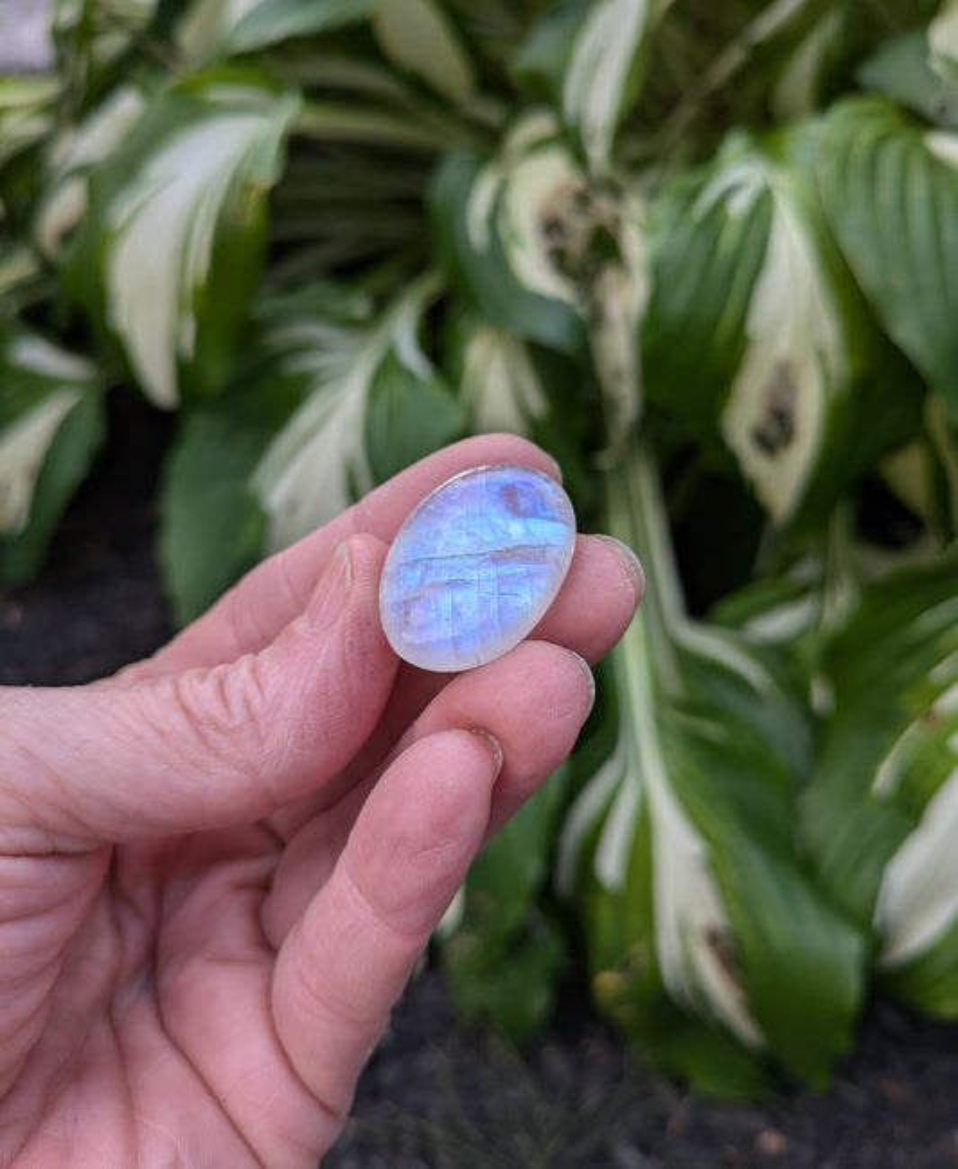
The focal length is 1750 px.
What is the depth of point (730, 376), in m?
0.27
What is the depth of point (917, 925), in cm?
25.7
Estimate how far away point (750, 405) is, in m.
0.27
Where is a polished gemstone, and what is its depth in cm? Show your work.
Pixel: (477, 567)
Endpoints: (401, 657), (549, 477)
Apparent size = √((549 − 401)² + (657 − 477)²) = 233 px
Actual size ≈ 2.5 cm
Depth = focal length × actual size / apparent size = 1750 × 2.5 / 233 = 18.8 cm
